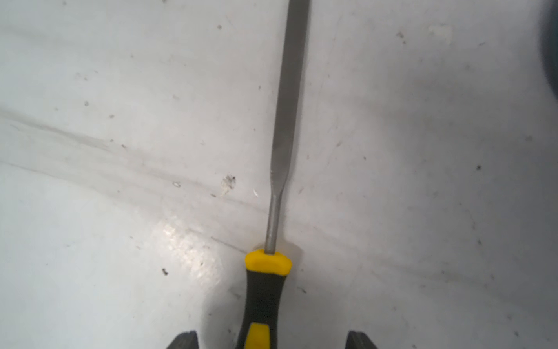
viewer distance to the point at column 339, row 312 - 9.9 cm
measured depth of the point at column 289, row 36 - 10.1 cm
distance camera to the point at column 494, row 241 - 9.7 cm
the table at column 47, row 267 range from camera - 10.2 cm
